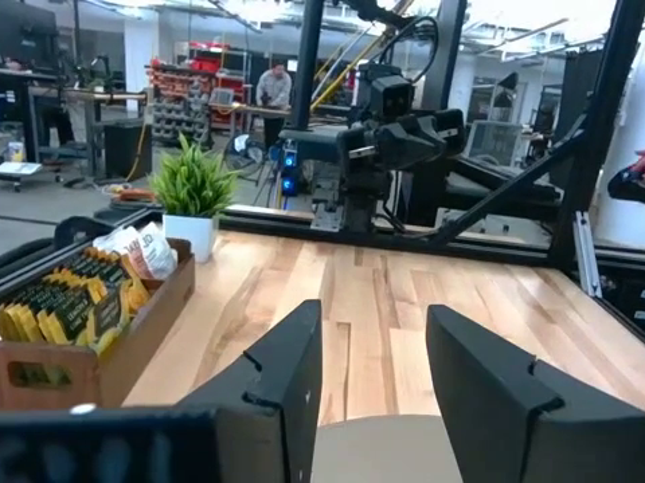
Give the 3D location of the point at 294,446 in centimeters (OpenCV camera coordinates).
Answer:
(-0.5, 3.4, 7.2)

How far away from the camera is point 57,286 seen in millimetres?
325

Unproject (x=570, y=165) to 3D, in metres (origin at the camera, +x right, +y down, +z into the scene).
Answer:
(0.362, -0.111, 0.617)

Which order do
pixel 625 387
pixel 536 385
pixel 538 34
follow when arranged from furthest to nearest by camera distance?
pixel 538 34, pixel 625 387, pixel 536 385

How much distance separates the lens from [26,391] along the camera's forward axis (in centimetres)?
28.2

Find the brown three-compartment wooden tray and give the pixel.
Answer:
(149, 307)

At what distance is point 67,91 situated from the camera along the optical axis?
3.471m

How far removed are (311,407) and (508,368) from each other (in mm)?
38

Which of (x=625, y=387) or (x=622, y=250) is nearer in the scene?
(x=625, y=387)

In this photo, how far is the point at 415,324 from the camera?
411 millimetres

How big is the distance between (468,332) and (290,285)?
0.380m

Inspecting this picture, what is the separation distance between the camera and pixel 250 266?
0.492 m

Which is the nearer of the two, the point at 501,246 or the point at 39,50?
the point at 501,246

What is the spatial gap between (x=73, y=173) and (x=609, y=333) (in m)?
3.652

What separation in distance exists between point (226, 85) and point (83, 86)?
1175 mm

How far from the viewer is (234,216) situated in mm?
628

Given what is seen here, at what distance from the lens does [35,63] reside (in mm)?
3209

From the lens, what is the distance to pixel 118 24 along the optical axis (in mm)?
3735
